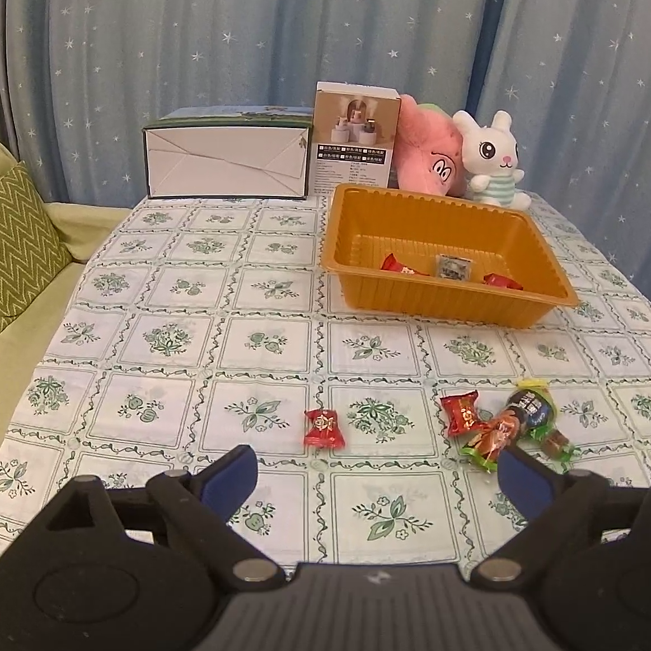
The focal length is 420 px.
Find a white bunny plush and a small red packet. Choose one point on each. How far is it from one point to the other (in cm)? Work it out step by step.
White bunny plush: at (490, 148), depth: about 60.6 cm
Small red packet: at (326, 434), depth: about 30.1 cm
Gap across the image: about 44.7 cm
Depth gap = 60.6 - 30.1 = 30.5 cm
Straight-line distance = sqrt(gap across the image^2 + depth gap^2) = sqrt(44.7^2 + 30.5^2) = 54.1 cm
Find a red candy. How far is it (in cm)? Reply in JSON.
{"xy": [459, 406], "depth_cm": 33.3}
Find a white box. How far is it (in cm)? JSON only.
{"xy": [207, 150], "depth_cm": 55.4}
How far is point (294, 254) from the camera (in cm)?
49.7
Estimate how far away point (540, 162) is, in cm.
83.6
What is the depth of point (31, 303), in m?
0.827
